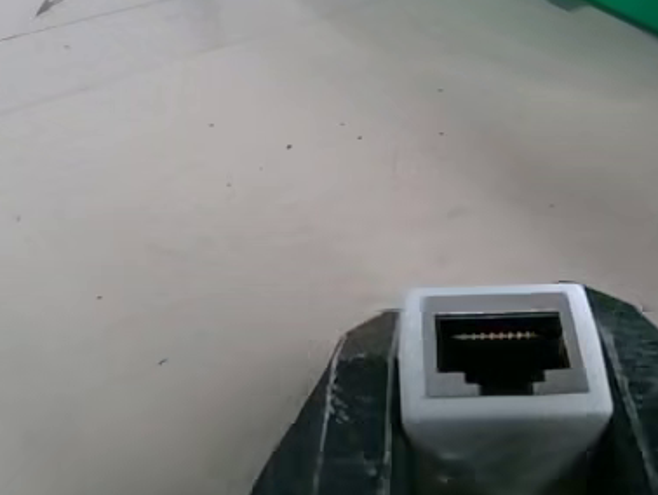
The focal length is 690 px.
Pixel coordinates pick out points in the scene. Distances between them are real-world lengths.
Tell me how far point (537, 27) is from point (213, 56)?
0.308 feet

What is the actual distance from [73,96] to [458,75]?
0.329 ft

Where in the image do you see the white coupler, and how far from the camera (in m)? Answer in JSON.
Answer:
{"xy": [493, 373], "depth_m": 0.076}

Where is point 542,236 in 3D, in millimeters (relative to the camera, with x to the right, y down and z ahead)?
(41, -2, 129)

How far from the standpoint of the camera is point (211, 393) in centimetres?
10.8

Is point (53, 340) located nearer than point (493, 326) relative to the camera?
No

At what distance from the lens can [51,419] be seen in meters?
0.11

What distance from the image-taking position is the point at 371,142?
0.524 ft

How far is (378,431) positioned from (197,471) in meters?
0.04

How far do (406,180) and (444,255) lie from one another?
2.5 centimetres

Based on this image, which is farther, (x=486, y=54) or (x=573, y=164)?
(x=486, y=54)

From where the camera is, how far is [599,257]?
0.406 feet

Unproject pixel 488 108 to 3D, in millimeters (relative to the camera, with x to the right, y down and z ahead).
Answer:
(39, -34, 168)

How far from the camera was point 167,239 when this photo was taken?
0.14 m

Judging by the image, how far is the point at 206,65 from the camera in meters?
0.20

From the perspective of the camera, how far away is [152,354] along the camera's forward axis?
116 millimetres

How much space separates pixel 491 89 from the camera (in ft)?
0.57

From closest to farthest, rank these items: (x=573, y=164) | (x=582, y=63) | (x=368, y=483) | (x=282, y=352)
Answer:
(x=368, y=483) → (x=282, y=352) → (x=573, y=164) → (x=582, y=63)
